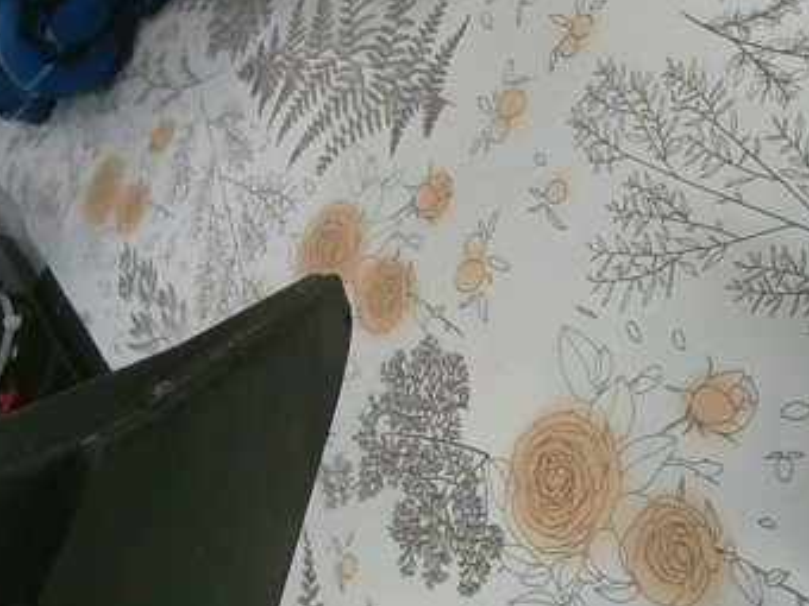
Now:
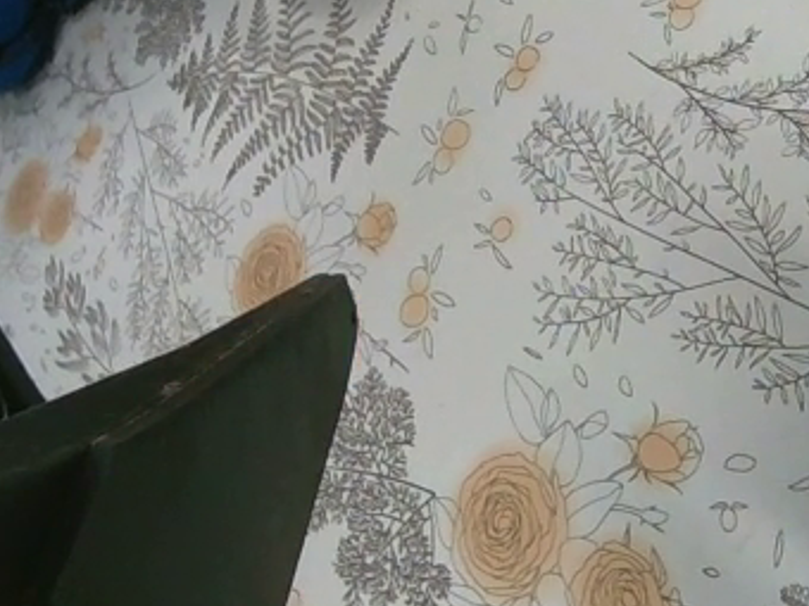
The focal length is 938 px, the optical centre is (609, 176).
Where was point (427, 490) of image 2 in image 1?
[480, 452]
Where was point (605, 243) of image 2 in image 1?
[658, 199]
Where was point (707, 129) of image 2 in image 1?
[760, 81]
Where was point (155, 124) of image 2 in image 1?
[225, 114]
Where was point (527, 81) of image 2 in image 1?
[580, 48]
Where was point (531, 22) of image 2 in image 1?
out of view
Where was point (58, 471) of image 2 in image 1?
on the gripper
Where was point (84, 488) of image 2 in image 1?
on the gripper
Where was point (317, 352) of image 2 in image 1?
on the gripper
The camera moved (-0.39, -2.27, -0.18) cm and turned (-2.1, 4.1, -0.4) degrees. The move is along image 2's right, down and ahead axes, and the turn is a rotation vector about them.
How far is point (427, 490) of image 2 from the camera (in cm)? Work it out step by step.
In image 1: (480, 452)
Lens distortion: small
Corrected for the turn = (480, 452) rotated by (2.1, -4.1, 0.4) degrees = (411, 417)
Parallax in y = 417 - 490 = -73 px
Pixels from centre = 417 - 176 = 241 px
Depth = (focal length * move down - pixels from centre * move ahead) / parallax = (938 * (-2.27) - 241 * (-0.18)) / (-73) = (-2129.26 - (-43.38)) / (-73) = -2085.88 / (-73) = 28.6 cm
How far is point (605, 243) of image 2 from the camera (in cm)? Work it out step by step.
In image 1: (658, 199)
Lens distortion: small
Corrected for the turn = (658, 199) rotated by (2.1, -4.1, 0.4) degrees = (591, 165)
Parallax in y = 165 - 243 = -78 px
Pixels from centre = 165 - 176 = -11 px
Depth = (focal length * move down - pixels from centre * move ahead) / parallax = (938 * (-2.27) - (-11) * (-0.18)) / (-78) = (-2129.26 - 1.98) / (-78) = -2131.24 / (-78) = 27.3 cm
